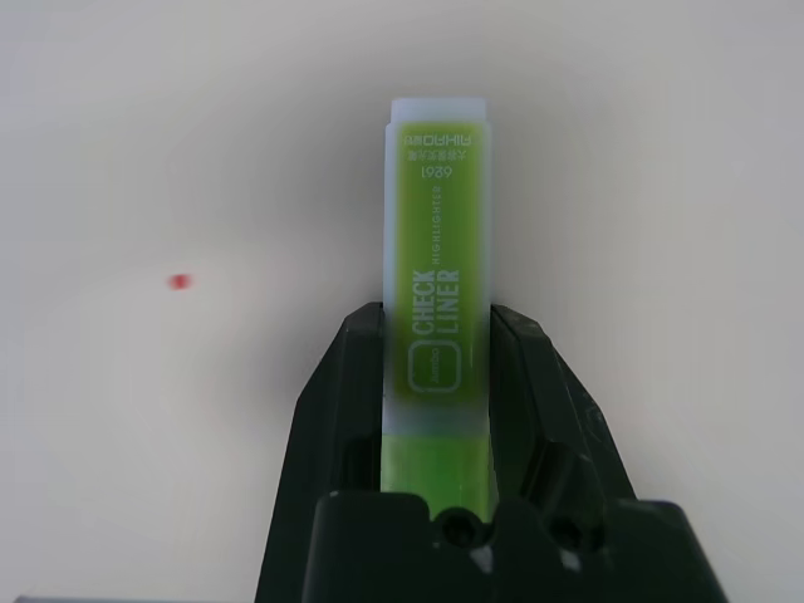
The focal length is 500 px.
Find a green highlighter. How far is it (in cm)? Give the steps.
Pixel: (436, 269)
Edge pixels: (385, 309), (488, 309)
Size in the image = 488 - 385 = 103 px
Physical size ≈ 2.3 cm
Depth = focal length × physical size / size in the image = 500 × 2.3 / 103 = 11.2 cm
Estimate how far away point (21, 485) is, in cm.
12.8
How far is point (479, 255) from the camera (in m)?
0.108
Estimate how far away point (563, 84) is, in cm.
12.1
